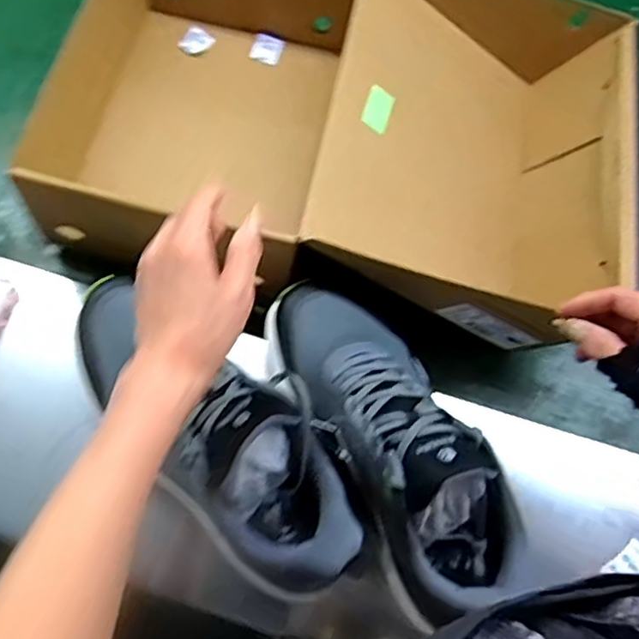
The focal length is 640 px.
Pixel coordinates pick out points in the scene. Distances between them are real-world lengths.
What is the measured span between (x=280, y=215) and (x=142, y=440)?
1.980ft

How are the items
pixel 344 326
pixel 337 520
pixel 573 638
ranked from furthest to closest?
pixel 344 326 → pixel 337 520 → pixel 573 638

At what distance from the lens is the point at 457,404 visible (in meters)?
0.60

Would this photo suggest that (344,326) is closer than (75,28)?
Yes

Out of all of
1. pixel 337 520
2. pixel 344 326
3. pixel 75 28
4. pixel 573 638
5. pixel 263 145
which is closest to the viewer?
pixel 573 638

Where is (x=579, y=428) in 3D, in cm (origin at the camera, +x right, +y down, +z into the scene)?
(25.0, 10.5, 64.2)

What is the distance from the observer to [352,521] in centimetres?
43.3

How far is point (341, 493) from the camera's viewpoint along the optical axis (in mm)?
447

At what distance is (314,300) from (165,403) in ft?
0.81

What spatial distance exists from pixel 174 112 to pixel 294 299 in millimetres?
386

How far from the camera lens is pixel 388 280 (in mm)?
564

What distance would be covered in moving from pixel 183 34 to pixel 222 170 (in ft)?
0.58

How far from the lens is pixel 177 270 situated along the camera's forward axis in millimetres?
352

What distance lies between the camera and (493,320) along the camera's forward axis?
60.3 cm

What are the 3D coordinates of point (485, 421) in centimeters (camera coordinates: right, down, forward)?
(15.0, 9.3, 59.9)

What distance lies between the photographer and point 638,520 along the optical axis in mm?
570

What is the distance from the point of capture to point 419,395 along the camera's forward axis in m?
0.49

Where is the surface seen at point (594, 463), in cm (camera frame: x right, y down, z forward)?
(24.4, 12.8, 59.2)

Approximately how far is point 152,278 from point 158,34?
0.54 metres

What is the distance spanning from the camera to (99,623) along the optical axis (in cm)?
28.4

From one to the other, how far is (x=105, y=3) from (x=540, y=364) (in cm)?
63.0

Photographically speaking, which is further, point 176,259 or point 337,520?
point 337,520

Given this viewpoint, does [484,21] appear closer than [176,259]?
No
